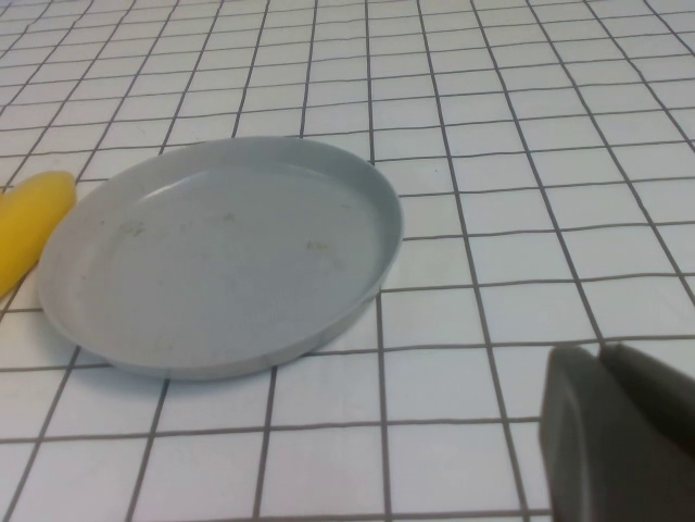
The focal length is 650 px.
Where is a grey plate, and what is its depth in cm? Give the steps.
Position in the image: (217, 255)
Endpoints: (37, 282), (401, 236)
Apparent span = sqrt((401 - 37)^2 + (282 - 236)^2) = 367 px
Physical span: about 17.6 cm
Distance from the camera = focal length * physical span / apparent span = 650 * 17.6 / 367 = 31.2 cm
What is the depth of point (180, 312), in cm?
30.9
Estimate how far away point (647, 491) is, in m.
0.071
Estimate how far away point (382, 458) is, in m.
0.245
